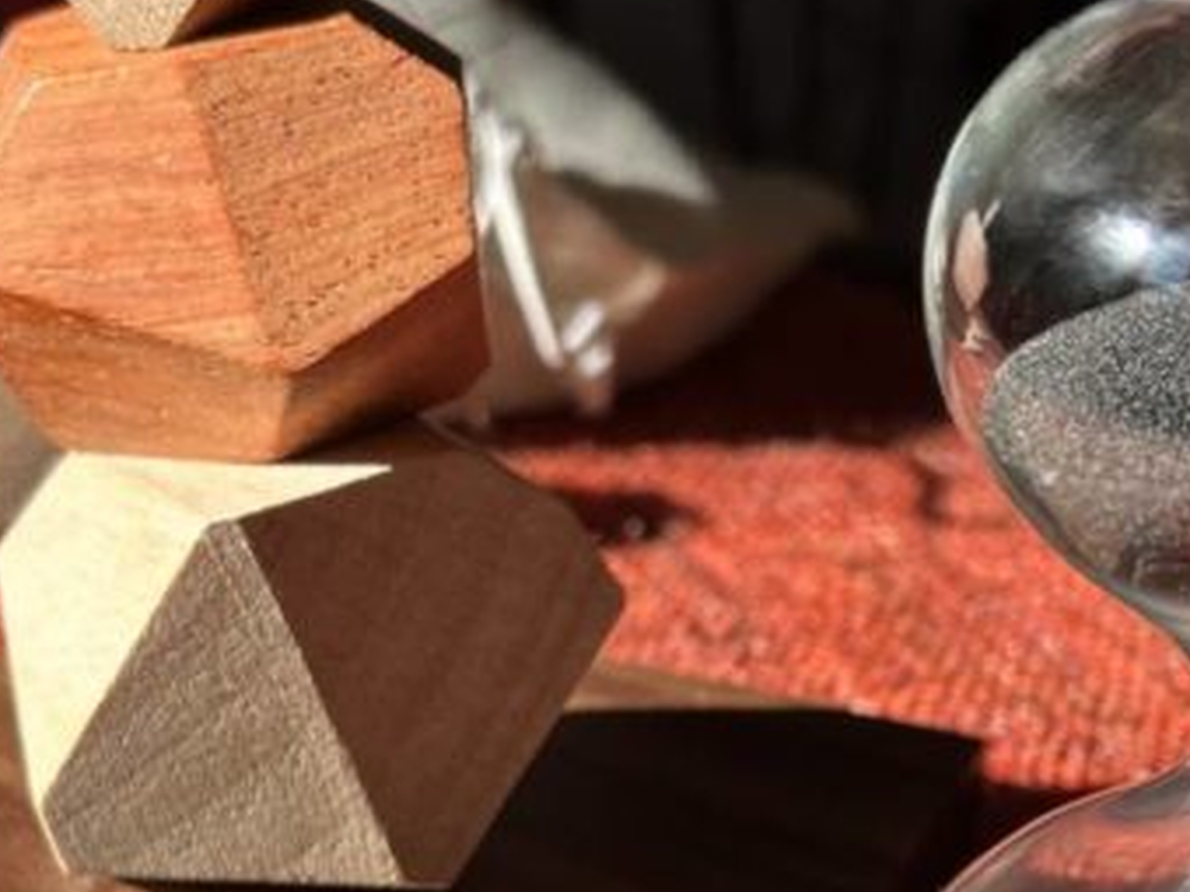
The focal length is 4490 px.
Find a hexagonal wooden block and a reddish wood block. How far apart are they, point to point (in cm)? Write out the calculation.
Hexagonal wooden block: at (292, 659), depth ≈ 54.8 cm
Reddish wood block: at (215, 236), depth ≈ 54.1 cm
Offset across the image ≈ 5.2 cm
Depth offset = 54.8 - 54.1 = 0.7 cm
Straight-line distance = sqrt(offset across the image^2 + depth offset^2) = sqrt(5.2^2 + 0.7^2) = 5.2 cm
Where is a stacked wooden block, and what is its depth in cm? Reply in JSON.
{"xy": [229, 372], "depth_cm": 54.6}
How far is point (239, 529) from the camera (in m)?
0.540
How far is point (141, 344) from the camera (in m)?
0.547
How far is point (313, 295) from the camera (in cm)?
54.2
